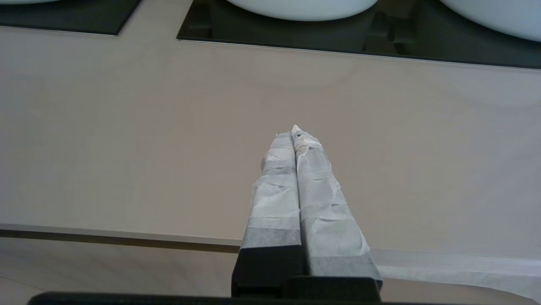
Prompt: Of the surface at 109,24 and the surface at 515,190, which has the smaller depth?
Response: The surface at 515,190.

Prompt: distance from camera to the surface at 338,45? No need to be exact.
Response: 375 millimetres.

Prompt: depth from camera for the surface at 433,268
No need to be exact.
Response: 221 millimetres.

